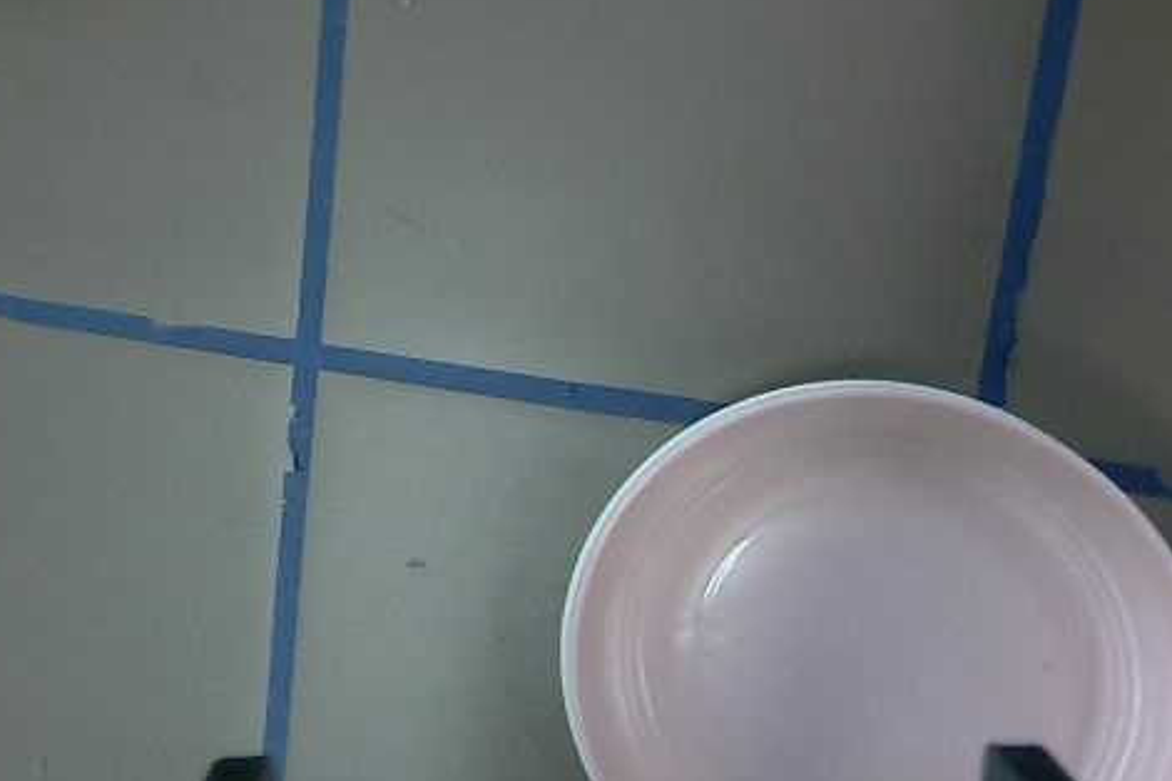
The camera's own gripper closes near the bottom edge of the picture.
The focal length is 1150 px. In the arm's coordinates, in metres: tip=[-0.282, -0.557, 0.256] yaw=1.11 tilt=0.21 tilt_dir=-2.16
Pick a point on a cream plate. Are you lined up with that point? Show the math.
Cream plate: at (854, 583)
Going straight down, the gripper lands at: (719, 471)
Gap right in the picture ≈ 0.045 m
Gap up in the picture ≈ -0.040 m
Picture right, in the arm's axes = (cos(yaw), sin(yaw)) = (cos(1.11), sin(1.11)) = (0.445, 0.896)
Picture up, in the arm's axes = (-sin(yaw), cos(yaw)) = (-0.896, 0.445)
Move = gap right · picture right + gap up · picture up = 0.045 · (0.445, 0.896) + (-0.040) · (-0.896, 0.445) = (0.056, 0.023) m
Target = tip + move = (-0.282, -0.557) + (0.056, 0.023) = (-0.226, -0.534) m
Distance to move = √(0.056² + 0.023²) = 0.061 m
Lined up (within 0.02 m)? 0.061 ≥ 0.02, so no
